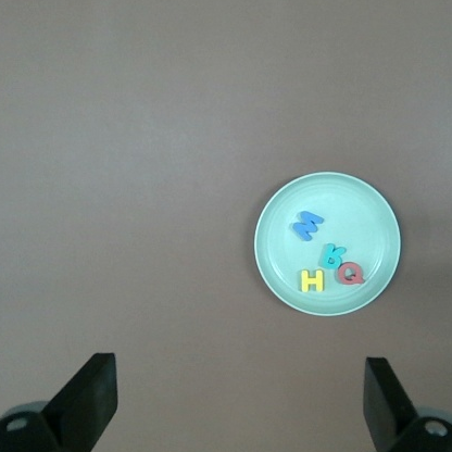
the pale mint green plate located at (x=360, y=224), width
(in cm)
20.1 centimetres

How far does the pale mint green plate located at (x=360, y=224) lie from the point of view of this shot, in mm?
597 millimetres

